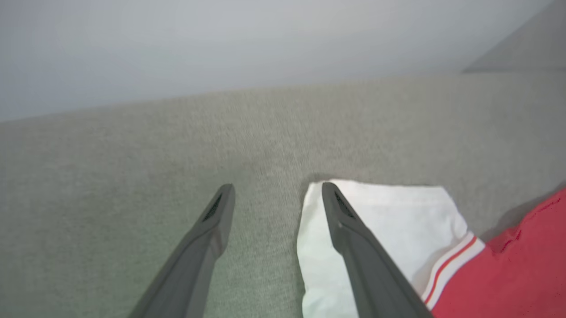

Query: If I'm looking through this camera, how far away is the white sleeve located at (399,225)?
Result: About 7.4 inches.
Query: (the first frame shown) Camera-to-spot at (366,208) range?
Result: It's roughly 7.4 inches from the lens.
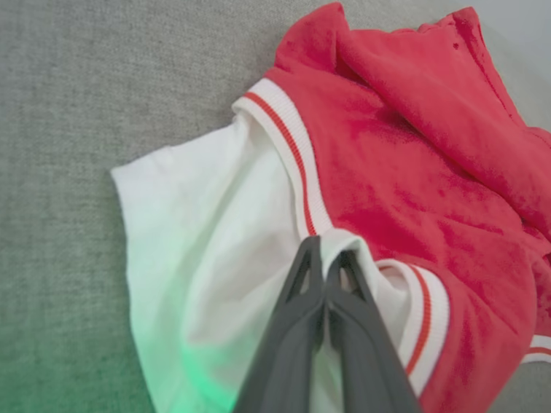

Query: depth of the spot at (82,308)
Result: Somewhere near 4.0 inches.
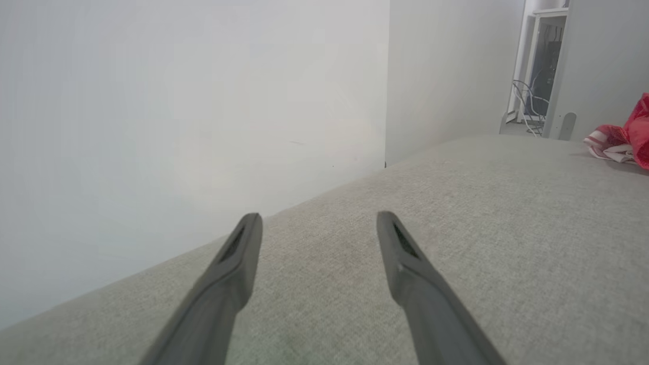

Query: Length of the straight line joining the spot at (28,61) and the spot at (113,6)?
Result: I get 3.6 inches.
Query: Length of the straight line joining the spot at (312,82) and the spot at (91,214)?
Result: About 13.8 inches, straight-line.
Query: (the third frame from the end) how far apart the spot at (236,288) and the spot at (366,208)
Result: 4.8 inches
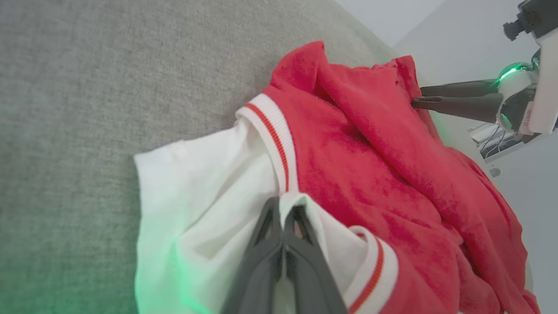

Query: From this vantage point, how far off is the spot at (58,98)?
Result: About 3.7 inches.
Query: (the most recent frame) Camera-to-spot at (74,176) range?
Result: Estimated at 3.4 inches.
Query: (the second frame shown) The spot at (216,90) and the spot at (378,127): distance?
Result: Looks like 3.1 inches.
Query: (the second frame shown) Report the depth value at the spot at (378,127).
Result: Roughly 6.9 inches from the viewpoint.
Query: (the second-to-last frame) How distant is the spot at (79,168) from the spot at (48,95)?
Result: About 2.9 inches.
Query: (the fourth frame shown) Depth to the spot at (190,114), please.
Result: About 4.8 inches.
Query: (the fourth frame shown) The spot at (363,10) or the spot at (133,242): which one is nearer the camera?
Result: The spot at (133,242) sits closer.
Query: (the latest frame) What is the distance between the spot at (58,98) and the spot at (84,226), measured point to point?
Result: They're about 1.9 inches apart.
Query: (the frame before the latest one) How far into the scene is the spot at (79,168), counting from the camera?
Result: 11.5 inches from the camera.
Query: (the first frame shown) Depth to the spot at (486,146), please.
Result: Somewhere near 10.2 inches.
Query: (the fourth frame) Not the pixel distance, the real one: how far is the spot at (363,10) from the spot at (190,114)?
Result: 23.4 inches
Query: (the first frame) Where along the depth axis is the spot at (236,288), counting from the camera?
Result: Somewhere near 6.0 inches.
